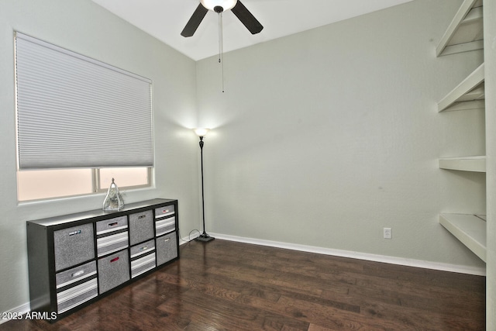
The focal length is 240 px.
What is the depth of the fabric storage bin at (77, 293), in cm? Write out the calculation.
Edges: (57, 304), (98, 287)
Physical span ≈ 36.2 cm
Span in the image = √((98 − 57)² + (304 − 287)²) = 44 px
Depth = focal length × physical span ÷ span in the image = 240 × 36.2 ÷ 44 = 197.5 cm
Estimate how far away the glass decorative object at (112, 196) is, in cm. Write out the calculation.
Edges: (114, 179), (103, 210)
Physical span ≈ 34.1 cm
Span in the image = √((114 − 103)² + (210 − 179)²) = 33 px
Depth = focal length × physical span ÷ span in the image = 240 × 34.1 ÷ 33 = 248.0 cm
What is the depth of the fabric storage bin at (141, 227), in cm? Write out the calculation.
Edges: (140, 212), (140, 242)
Physical span ≈ 32.7 cm
Span in the image = 242 − 212 = 30 px
Depth = focal length × physical span ÷ span in the image = 240 × 32.7 ÷ 30 = 261.6 cm
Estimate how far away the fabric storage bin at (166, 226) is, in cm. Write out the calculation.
Edges: (155, 229), (175, 223)
Physical span ≈ 24.8 cm
Span in the image = √((175 − 155)² + (229 − 223)²) = 21 px
Depth = focal length × physical span ÷ span in the image = 240 × 24.8 ÷ 21 = 283.4 cm
